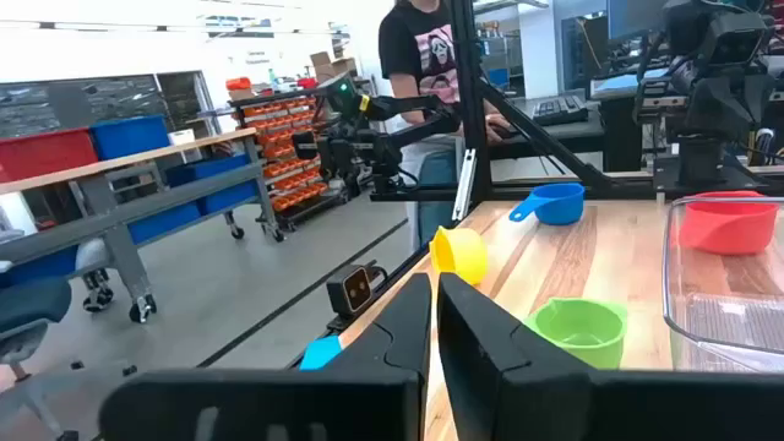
the green cup at [581, 324] gripper-relative location = Right by 154 mm, down by 153 mm and forward by 202 mm
the yellow cup at [458, 250] L-R distance from jaws = Right by 64 mm
the yellow cup at [458, 250] distance along gripper axis = 334 mm
